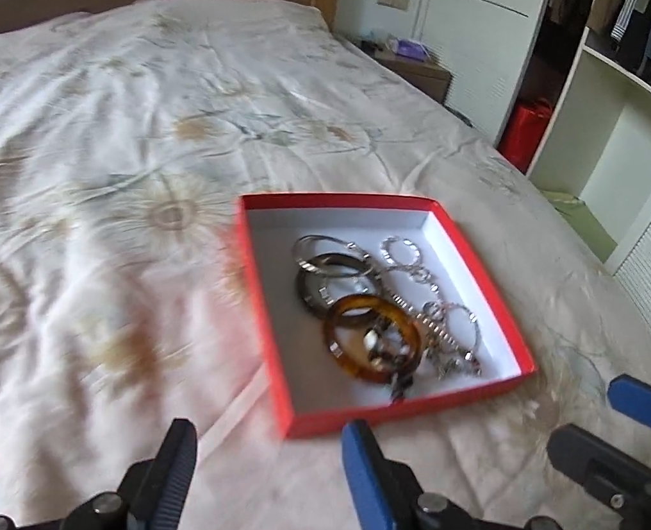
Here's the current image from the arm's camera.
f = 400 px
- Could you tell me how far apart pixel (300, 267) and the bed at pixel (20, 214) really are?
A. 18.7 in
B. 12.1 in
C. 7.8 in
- B
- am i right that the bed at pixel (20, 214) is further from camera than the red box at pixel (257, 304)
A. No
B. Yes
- B
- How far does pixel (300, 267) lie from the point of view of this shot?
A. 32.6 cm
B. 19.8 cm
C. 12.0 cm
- A
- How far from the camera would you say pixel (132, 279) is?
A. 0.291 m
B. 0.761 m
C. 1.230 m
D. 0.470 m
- A
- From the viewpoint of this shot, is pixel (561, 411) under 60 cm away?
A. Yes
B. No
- A
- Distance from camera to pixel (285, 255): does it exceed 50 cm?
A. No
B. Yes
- A
